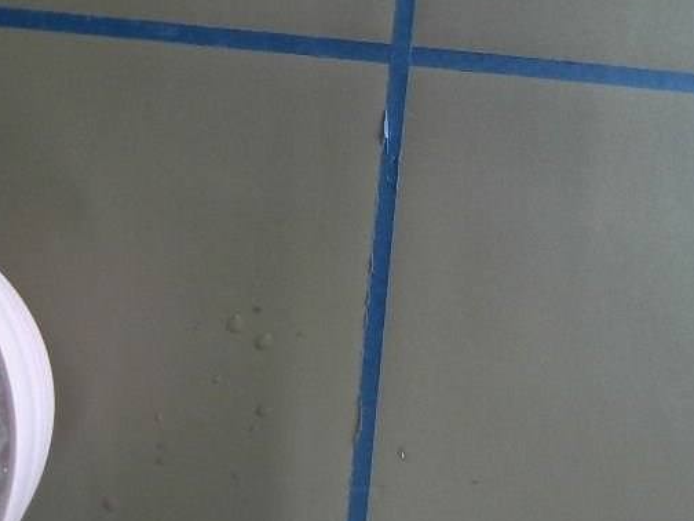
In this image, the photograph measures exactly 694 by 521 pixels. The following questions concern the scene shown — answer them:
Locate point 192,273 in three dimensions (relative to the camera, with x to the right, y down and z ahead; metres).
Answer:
(-0.081, 0.007, 0.338)

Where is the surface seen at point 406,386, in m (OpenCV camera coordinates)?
(0.032, 0.067, 0.334)

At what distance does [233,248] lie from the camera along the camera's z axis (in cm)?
33.7

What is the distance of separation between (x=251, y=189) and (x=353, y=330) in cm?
9.1

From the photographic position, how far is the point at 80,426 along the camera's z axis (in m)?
0.340

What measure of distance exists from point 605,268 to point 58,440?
301 mm

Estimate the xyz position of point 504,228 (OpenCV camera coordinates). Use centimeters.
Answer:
(8.3, -1.7, 33.2)

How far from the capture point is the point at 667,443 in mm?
329

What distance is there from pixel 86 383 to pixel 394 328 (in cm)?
16.3

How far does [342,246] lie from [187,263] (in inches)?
3.18

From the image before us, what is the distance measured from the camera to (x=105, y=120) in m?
0.339

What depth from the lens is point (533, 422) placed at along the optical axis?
332 millimetres

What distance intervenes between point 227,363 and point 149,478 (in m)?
0.074

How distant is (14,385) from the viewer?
9.70 inches

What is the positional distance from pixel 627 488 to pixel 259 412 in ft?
0.657

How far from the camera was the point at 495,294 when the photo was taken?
1.090ft

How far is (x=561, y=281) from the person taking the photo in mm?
331

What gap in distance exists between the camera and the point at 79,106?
13.36 inches
